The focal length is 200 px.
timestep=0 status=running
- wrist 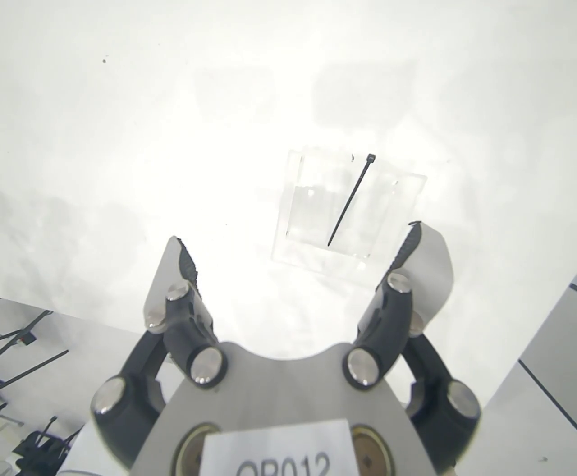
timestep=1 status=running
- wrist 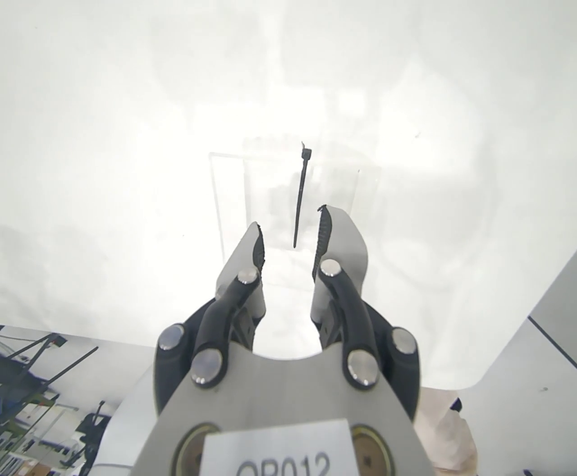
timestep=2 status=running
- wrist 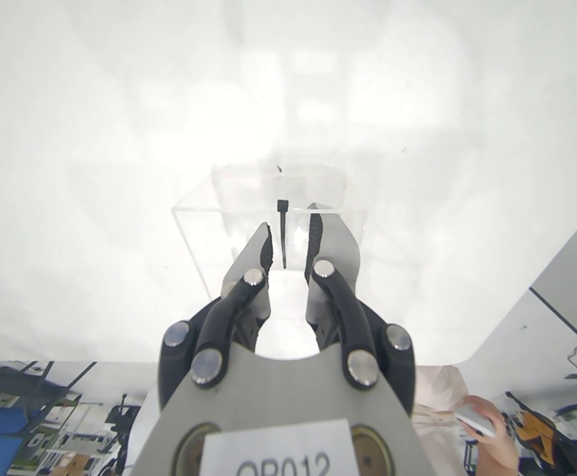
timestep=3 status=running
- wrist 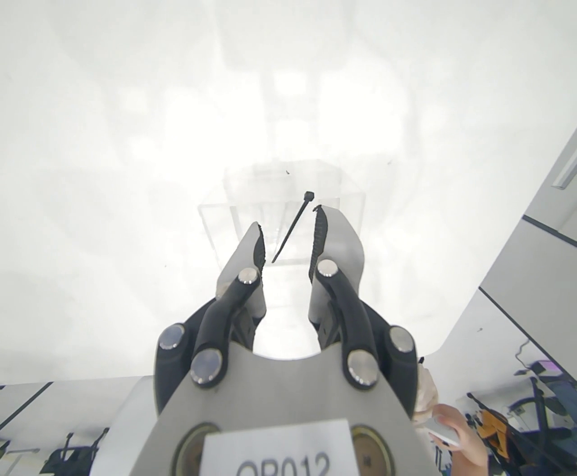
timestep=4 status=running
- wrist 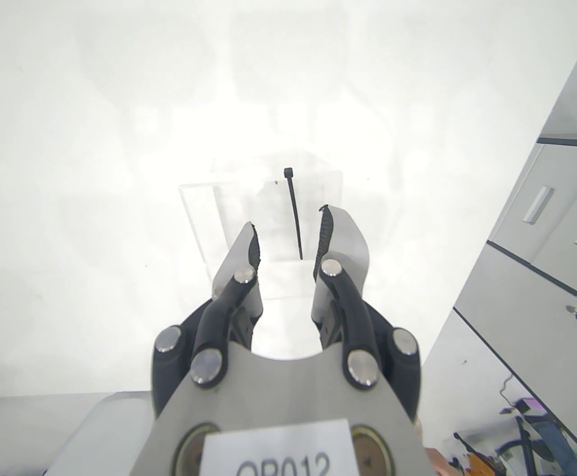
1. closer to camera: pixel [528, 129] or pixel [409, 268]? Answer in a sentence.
Of pixel [528, 129] and pixel [409, 268], the camera is closer to pixel [528, 129].
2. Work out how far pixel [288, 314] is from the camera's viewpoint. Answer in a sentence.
The depth of pixel [288, 314] is 22.4 cm.
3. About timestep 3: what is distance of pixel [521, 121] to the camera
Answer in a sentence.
From the look of it, pixel [521, 121] is 13.1 cm from the camera.
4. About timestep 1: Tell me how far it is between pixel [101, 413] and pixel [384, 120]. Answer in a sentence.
The distance from pixel [101, 413] to pixel [384, 120] is 449.6 cm.
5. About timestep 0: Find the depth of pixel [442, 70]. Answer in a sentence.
The camera sees pixel [442, 70] at a depth of 14.1 cm.
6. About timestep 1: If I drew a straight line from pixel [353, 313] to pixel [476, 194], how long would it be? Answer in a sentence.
The estimated distance from pixel [476, 194] to pixel [353, 313] is 13.2 cm.
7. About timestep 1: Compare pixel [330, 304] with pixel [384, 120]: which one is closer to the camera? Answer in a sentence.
The nearer to the camera, of pixel [330, 304] and pixel [384, 120], is pixel [330, 304].
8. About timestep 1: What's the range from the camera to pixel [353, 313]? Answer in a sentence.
Pixel [353, 313] is at a depth of 6.9 cm.
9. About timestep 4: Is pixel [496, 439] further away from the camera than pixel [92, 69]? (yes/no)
Yes.
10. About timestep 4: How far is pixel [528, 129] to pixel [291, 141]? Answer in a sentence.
The distance separating pixel [528, 129] and pixel [291, 141] is roughly 17.3 cm.
